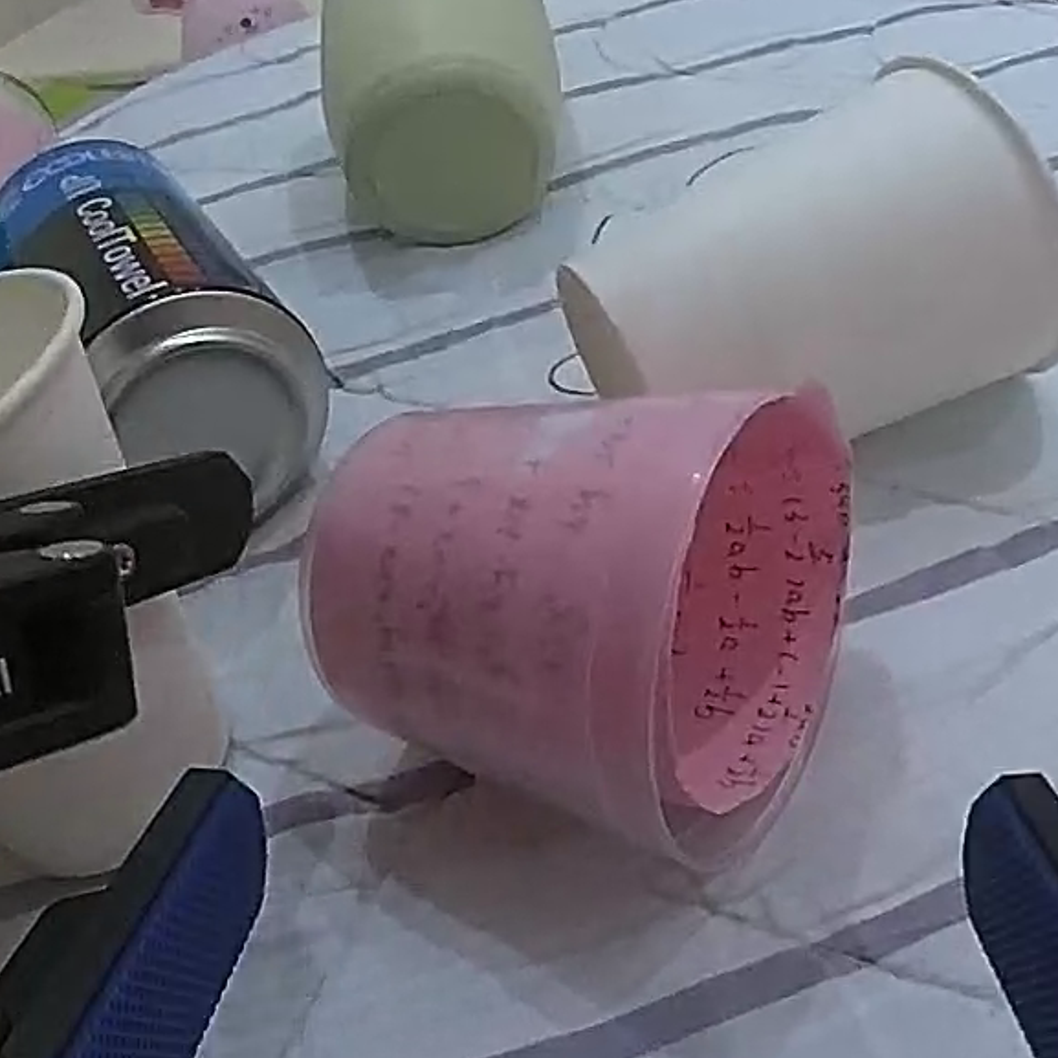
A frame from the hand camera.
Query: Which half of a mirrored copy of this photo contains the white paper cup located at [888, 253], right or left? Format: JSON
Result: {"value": "left"}
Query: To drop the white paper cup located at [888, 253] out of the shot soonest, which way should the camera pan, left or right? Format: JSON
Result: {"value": "left"}
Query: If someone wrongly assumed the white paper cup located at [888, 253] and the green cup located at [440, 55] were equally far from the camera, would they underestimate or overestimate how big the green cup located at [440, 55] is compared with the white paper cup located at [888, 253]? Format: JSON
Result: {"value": "underestimate"}
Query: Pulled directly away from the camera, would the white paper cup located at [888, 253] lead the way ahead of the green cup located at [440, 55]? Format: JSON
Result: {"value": "no"}
